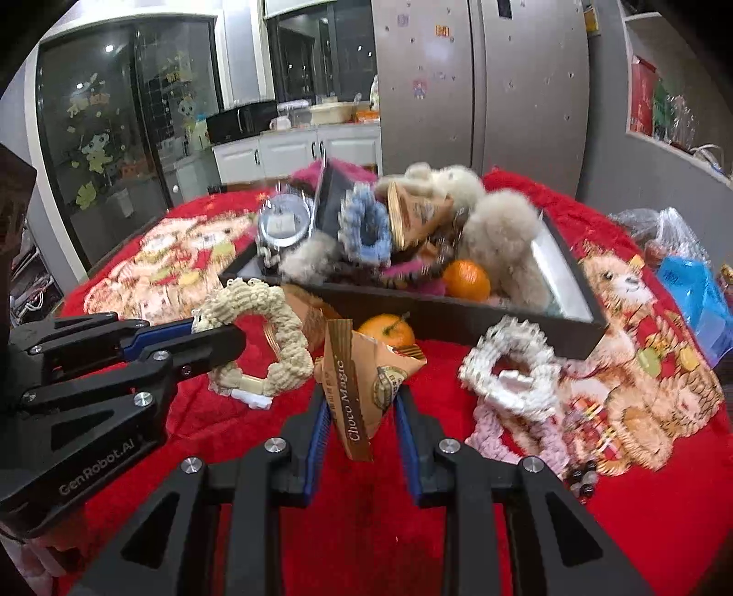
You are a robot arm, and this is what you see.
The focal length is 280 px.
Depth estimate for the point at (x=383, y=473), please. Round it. 5 in
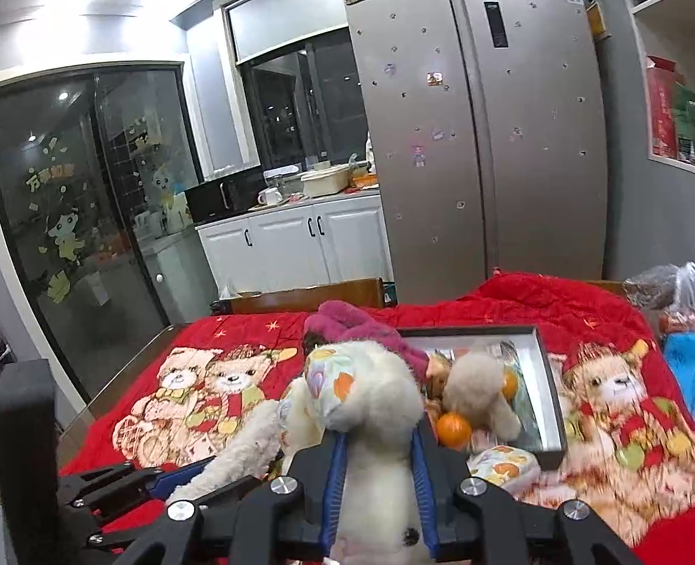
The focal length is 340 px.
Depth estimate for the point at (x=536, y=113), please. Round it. 38 in
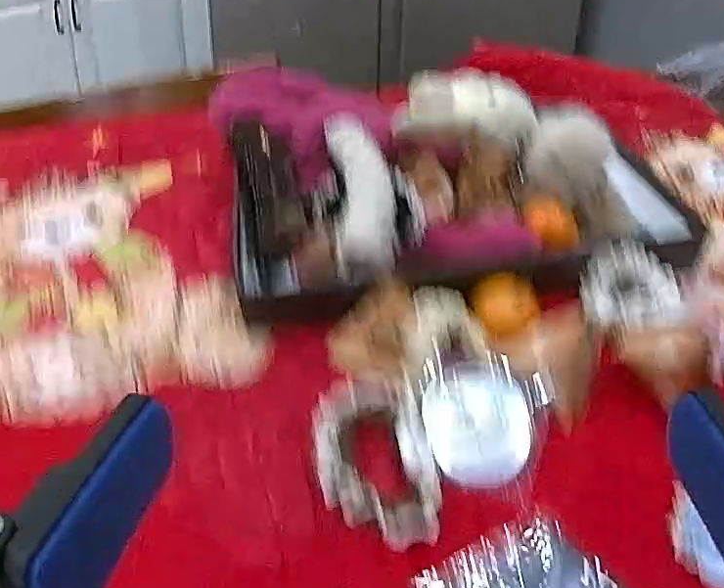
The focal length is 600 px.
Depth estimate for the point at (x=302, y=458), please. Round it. 11 in
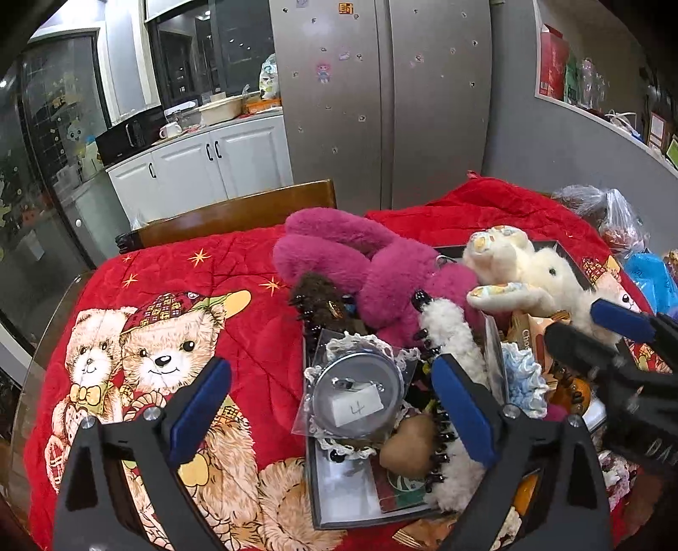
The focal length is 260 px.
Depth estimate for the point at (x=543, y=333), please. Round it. 5 in
